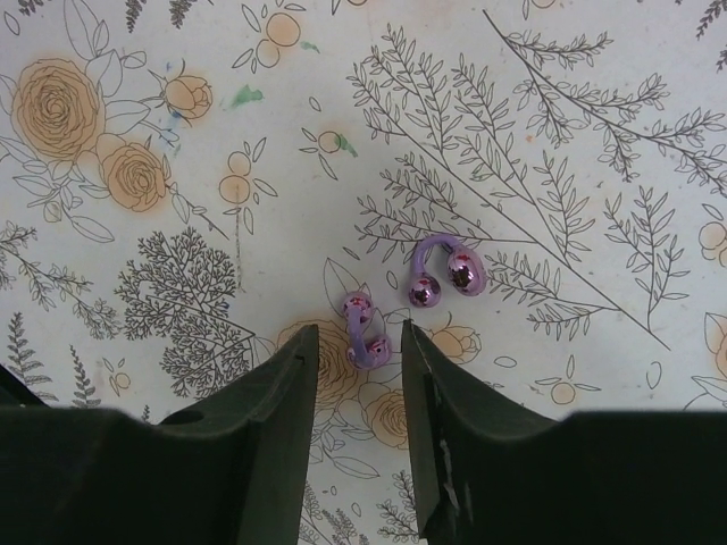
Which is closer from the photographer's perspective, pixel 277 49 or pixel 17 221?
pixel 277 49

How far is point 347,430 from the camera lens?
189 millimetres

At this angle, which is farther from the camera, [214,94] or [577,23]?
[214,94]

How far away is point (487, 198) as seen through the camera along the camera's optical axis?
0.163 m

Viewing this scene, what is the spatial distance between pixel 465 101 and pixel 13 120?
182 millimetres

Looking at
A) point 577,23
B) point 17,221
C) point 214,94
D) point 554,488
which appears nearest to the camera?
point 554,488

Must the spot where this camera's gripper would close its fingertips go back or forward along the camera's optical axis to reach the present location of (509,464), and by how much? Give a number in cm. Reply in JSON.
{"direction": "back", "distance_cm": 10.2}

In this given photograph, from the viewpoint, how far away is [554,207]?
0.527 feet

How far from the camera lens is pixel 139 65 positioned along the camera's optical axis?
0.171 m

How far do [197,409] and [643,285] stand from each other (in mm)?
157

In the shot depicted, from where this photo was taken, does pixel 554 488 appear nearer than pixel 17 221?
Yes

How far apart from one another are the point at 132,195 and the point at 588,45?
179 mm

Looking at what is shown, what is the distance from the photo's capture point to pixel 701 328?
162 millimetres

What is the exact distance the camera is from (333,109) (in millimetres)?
164

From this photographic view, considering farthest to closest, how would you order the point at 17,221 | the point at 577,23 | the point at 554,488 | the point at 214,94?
the point at 17,221 → the point at 214,94 → the point at 577,23 → the point at 554,488

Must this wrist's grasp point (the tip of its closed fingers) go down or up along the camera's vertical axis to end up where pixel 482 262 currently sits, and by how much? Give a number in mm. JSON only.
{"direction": "up", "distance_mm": 25}

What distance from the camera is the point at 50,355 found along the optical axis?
0.202m

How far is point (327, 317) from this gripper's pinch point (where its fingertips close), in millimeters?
34

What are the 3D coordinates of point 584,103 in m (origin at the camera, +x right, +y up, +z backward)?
(0.076, 0.060, -0.153)

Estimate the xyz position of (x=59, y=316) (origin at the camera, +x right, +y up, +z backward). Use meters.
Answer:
(-0.136, -0.017, -0.197)

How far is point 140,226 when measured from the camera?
18.3 centimetres

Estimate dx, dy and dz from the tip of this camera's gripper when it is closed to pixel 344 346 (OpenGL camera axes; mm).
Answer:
(-6, -9, -32)

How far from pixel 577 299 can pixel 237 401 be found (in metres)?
0.133

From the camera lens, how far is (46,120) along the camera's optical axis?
7.09 inches

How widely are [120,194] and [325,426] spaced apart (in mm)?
128

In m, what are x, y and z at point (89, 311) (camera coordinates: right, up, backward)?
(-0.121, -0.015, -0.194)

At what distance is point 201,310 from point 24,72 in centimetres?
11.8
